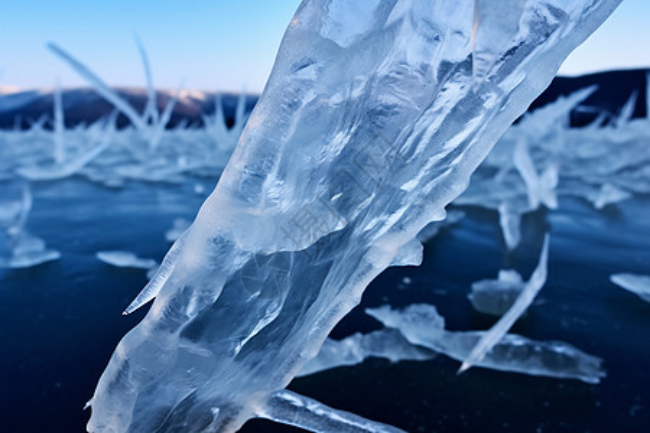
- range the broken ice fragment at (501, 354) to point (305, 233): 32.3 cm
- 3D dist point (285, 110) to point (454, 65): 12.0 cm
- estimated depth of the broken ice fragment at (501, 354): 58.3 cm
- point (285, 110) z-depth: 34.9 cm
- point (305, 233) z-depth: 38.1 cm
